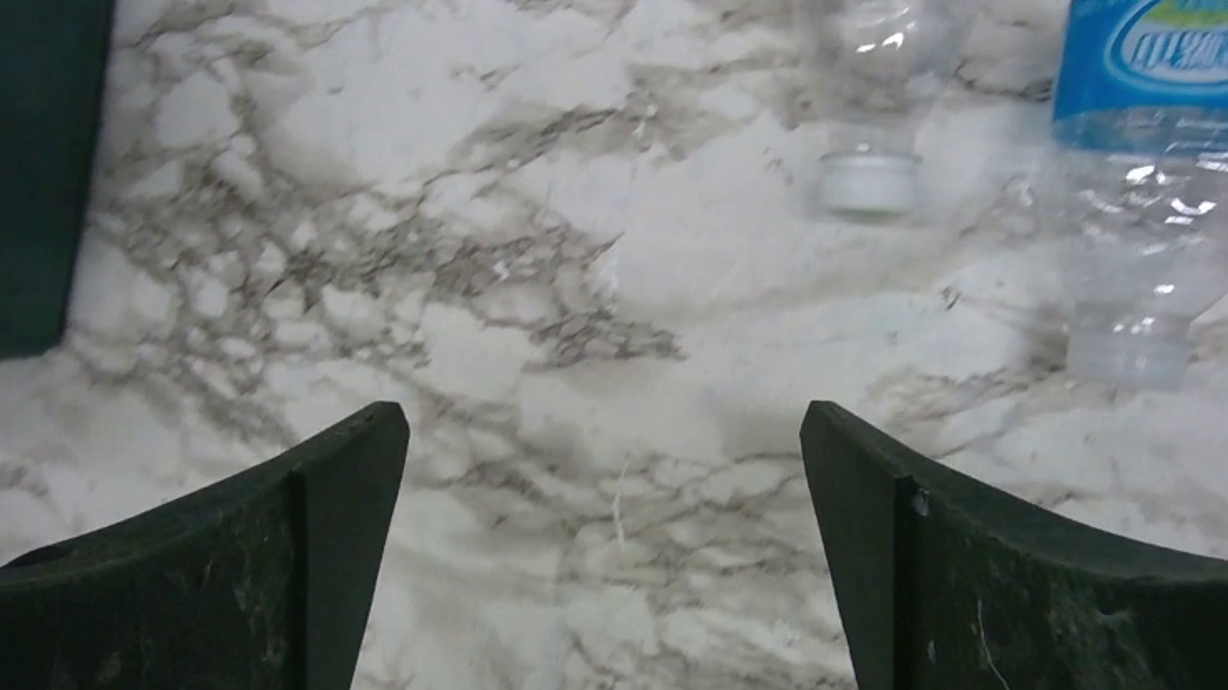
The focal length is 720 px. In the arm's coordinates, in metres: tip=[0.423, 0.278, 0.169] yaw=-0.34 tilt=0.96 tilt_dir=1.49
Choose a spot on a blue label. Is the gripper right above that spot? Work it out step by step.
Blue label: at (1197, 35)
Going straight down, the gripper lands at: (739, 384)
Error right in the image ≈ 0.136 m
Error up in the image ≈ 0.097 m
Image right, in the arm's axes = (cos(yaw), sin(yaw)) = (cos(-0.34), sin(-0.34)) = (0.943, -0.333)
Image up, in the arm's axes = (-sin(yaw), cos(yaw)) = (0.333, 0.943)
Move = error right × image right + error up × image up = 0.136 × (0.943, -0.333) + 0.097 × (0.333, 0.943) = (0.161, 0.046) m
Target = tip + move = (0.423, 0.278) + (0.161, 0.046) = (0.584, 0.324) m
Length of the move = √(0.161² + 0.046²) = 0.167 m
Lined up (within 0.02 m)? 0.167 ≥ 0.02, so no
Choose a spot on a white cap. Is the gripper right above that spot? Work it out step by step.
White cap: at (868, 180)
Going straight down, the gripper lands at: (739, 384)
Error right in the image ≈ 0.051 m
Error up in the image ≈ 0.071 m
Image right, in the arm's axes = (cos(yaw), sin(yaw)) = (cos(-0.34), sin(-0.34)) = (0.943, -0.333)
Image up, in the arm's axes = (-sin(yaw), cos(yaw)) = (0.333, 0.943)
Move = error right × image right + error up × image up = 0.051 × (0.943, -0.333) + 0.071 × (0.333, 0.943) = (0.072, 0.050) m
Target = tip + move = (0.423, 0.278) + (0.072, 0.050) = (0.495, 0.328) m
Length of the move = √(0.072² + 0.050²) = 0.088 m
Lined up (within 0.02 m)? 0.088 ≥ 0.02, so no
